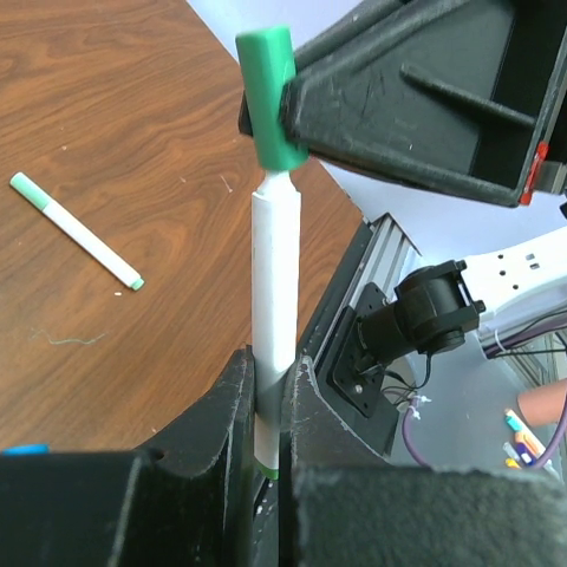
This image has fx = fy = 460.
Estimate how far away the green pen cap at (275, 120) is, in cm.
9.7
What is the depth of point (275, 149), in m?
0.108
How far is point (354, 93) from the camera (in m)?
0.108
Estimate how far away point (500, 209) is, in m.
0.727
